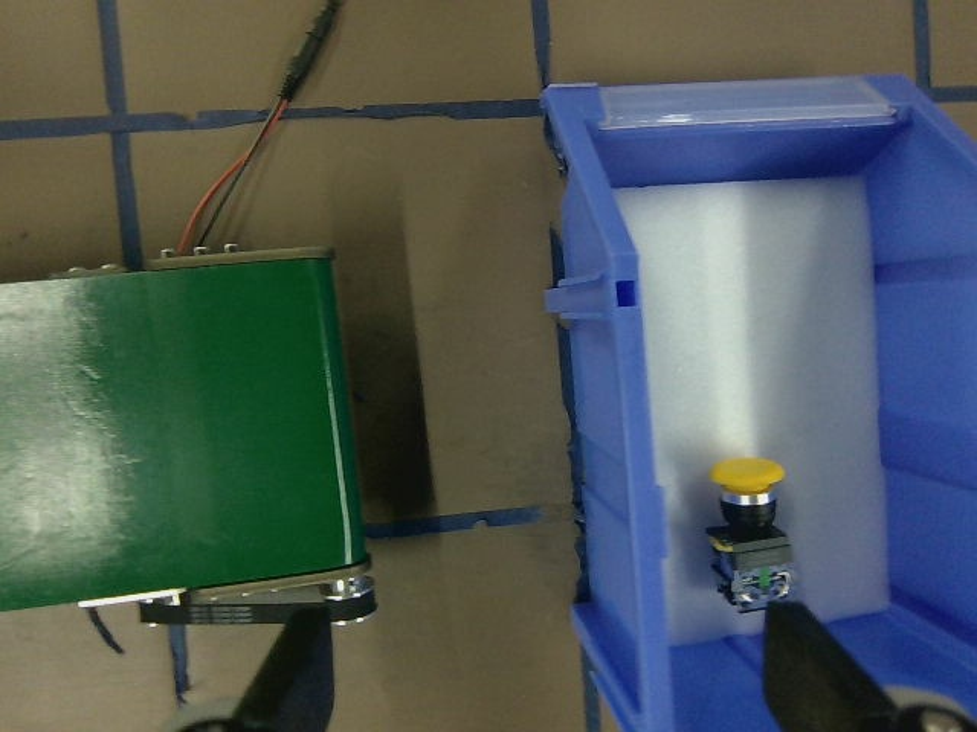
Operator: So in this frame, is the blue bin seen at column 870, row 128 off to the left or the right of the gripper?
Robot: right
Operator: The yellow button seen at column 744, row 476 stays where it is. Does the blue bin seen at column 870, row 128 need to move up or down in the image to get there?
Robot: down
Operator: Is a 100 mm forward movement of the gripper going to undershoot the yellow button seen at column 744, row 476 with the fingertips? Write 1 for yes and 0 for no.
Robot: 1
